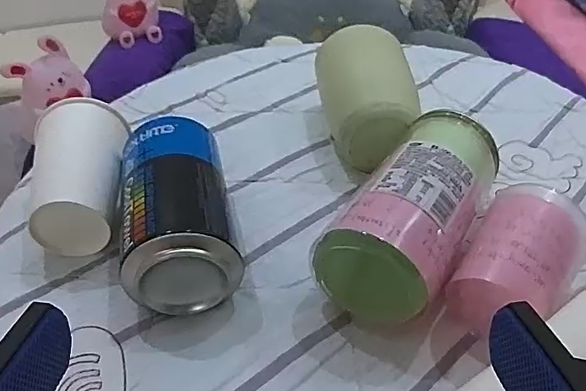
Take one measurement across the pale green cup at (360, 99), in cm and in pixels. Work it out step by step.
Real size ≈ 7.1 cm
Edge pixels: (323, 110), (415, 83)
Size in the image = √((415 - 323)² + (110 - 83)²) = 96 px
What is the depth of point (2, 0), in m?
1.31
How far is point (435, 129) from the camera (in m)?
0.29
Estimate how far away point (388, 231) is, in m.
0.23
